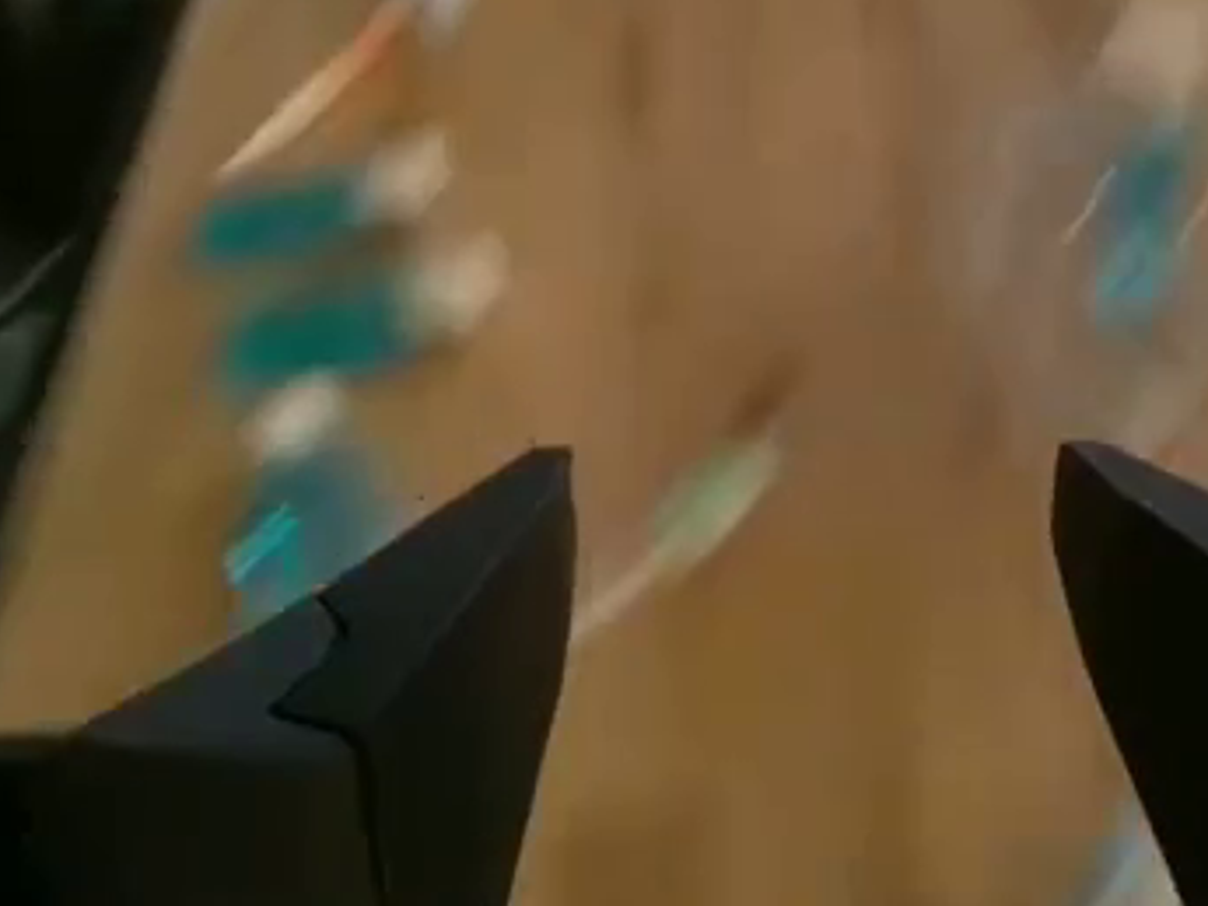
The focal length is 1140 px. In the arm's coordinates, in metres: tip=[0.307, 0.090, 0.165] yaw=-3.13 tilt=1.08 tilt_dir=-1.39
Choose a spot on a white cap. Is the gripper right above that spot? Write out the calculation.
White cap: pixel (295, 418)
Going straight down, the gripper lands at: (1028, 884)
Offset right in the image ≈ -0.204 m
Offset up in the image ≈ 0.143 m
Image right, in the arm's axes = (cos(yaw), sin(yaw)) = (cos(-3.13), sin(-3.13)) = (-1.000, -0.012)
Image up, in the arm's axes = (-sin(yaw), cos(yaw)) = (0.012, -1.000)
Move = offset right * image right + offset up * image up = -0.204 * (-1.000, -0.012) + 0.143 * (0.012, -1.000) = (0.206, -0.141) m
Target = tip + move = (0.307, 0.090) + (0.206, -0.141) = (0.513, -0.051) m
Distance to move = sqrt(0.206^2 + (-0.141)^2) = 0.250 m
Lined up (within 0.02 m)? 0.250 >= 0.02, so no
